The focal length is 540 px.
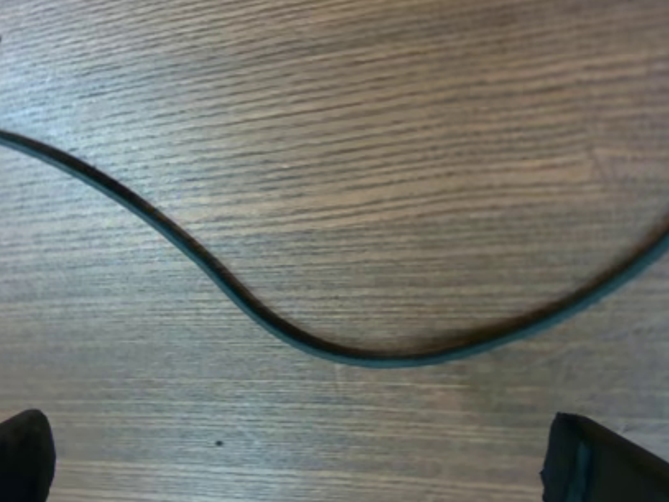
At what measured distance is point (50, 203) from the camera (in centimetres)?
18.3

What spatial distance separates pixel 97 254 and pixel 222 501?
0.10 meters

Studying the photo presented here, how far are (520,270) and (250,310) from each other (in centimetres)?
8.2

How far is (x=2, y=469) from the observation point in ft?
0.25

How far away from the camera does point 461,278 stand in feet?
0.53

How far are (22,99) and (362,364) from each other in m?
0.15

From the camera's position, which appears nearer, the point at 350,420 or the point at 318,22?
the point at 318,22

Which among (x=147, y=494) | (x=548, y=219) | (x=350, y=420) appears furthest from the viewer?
(x=147, y=494)

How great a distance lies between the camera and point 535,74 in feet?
0.48

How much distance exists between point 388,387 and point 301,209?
0.06 meters

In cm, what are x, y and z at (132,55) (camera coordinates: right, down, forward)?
(-6.5, -6.3, 16.7)

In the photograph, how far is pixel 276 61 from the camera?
15.9cm

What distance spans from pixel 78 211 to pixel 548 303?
0.16 m

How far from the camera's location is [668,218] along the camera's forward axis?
0.15 metres

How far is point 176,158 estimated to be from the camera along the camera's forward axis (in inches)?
6.73

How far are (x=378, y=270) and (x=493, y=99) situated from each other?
5.9cm

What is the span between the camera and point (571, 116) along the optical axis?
14.7 cm

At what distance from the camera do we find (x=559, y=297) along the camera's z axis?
157 millimetres

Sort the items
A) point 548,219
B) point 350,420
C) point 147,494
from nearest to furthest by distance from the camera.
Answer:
point 548,219
point 350,420
point 147,494

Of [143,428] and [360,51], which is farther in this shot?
[143,428]

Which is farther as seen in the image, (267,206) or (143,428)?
(143,428)

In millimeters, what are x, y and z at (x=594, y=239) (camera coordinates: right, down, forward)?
(72, -3, 152)

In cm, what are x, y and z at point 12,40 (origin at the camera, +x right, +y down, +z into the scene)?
(-11.0, -7.2, 17.4)
